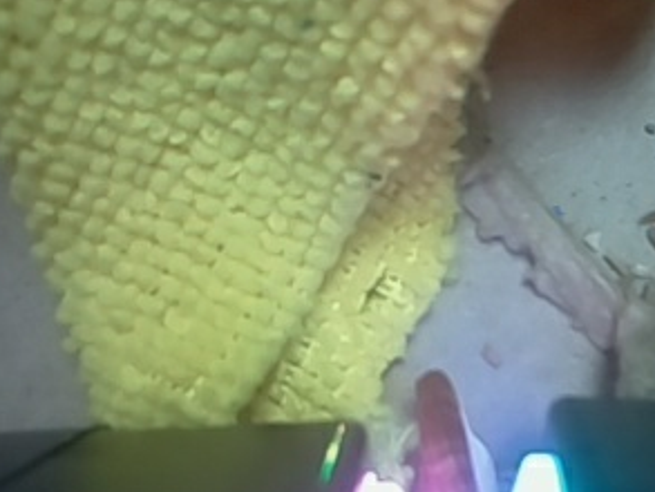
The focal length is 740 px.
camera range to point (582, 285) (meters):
0.065
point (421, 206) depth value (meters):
0.064
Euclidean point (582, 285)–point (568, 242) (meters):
0.004
